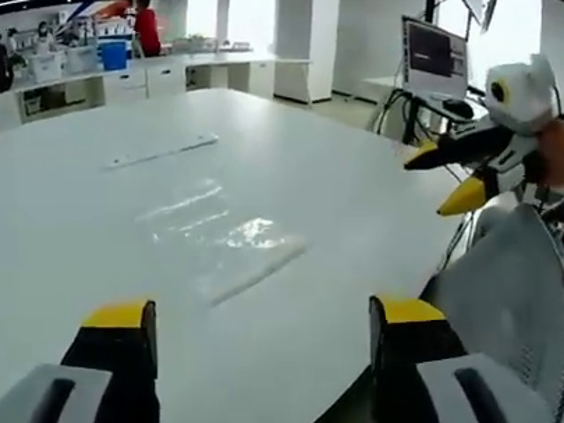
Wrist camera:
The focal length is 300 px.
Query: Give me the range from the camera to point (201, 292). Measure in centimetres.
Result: 32.5 centimetres
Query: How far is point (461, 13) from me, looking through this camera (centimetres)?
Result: 278.5 centimetres
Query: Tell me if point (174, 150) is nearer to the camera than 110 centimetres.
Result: Yep
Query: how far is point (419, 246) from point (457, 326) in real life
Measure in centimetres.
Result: 20.1 centimetres
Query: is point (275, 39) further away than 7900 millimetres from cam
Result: Nope
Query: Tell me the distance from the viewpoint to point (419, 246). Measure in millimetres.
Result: 426 millimetres
